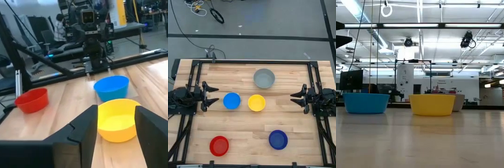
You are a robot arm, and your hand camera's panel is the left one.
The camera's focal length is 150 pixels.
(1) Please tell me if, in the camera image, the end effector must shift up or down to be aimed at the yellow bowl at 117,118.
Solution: down
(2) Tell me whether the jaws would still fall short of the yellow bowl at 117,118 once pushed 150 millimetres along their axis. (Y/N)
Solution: Y
